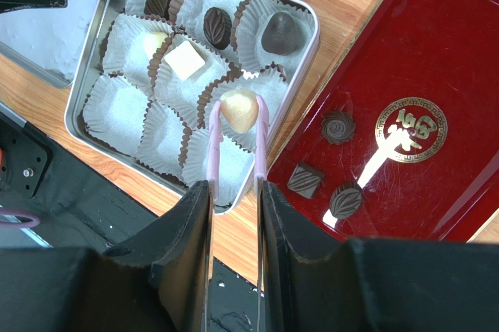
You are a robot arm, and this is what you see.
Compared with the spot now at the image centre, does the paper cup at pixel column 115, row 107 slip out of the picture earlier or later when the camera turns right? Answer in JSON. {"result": "earlier"}
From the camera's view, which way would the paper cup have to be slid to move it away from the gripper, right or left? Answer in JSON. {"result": "left"}
